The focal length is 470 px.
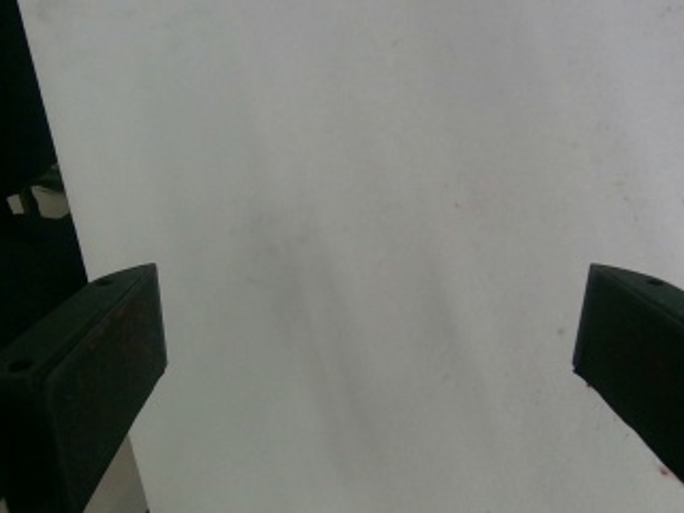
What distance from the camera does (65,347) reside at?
0.065 meters

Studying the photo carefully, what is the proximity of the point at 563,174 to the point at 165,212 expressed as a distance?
15.0 cm

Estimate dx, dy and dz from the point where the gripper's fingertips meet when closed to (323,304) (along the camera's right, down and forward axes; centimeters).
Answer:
(-1.2, 1.1, 6.1)

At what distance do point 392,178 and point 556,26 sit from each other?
8.4 centimetres

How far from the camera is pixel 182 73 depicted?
0.583 ft

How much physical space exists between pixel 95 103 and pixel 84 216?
0.147ft

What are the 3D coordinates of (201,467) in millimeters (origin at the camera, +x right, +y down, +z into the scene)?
(-53, 79, 172)

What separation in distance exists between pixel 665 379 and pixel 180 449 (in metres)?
0.158

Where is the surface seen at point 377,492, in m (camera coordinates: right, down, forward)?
(0.013, 0.087, 0.170)

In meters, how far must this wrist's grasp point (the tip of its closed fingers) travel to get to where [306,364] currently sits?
0.071

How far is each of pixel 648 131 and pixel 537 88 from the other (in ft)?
0.142

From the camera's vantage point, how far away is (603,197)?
0.173 metres

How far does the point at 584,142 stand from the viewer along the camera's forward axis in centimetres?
17.4

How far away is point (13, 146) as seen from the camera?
0.300m

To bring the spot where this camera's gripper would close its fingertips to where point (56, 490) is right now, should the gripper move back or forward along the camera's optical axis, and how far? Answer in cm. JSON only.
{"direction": "back", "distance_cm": 5.2}

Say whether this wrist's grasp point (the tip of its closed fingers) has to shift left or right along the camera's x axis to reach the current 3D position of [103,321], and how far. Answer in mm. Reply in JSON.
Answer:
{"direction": "left", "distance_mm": 43}

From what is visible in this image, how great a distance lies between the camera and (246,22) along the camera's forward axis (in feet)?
0.583

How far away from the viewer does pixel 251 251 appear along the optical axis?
6.87 inches

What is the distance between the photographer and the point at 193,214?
0.576 feet

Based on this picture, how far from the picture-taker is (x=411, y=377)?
17.2 cm

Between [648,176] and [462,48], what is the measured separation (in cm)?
8.3

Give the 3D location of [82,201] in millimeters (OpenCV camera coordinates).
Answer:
(-101, -21, 177)
